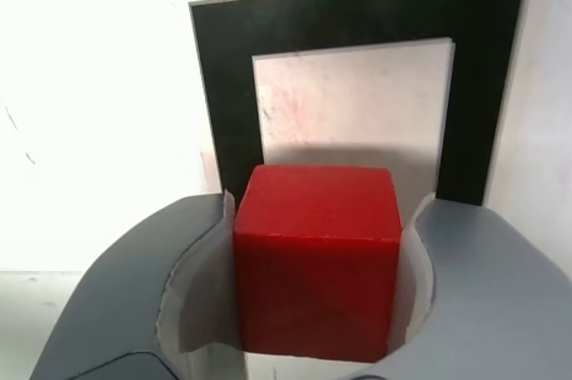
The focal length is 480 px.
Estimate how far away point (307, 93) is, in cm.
16.1
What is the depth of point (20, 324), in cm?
26.1
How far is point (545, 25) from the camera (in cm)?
13.8
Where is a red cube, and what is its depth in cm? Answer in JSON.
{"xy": [344, 285], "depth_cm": 11.3}
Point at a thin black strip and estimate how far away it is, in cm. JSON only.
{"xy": [469, 9], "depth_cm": 13.9}
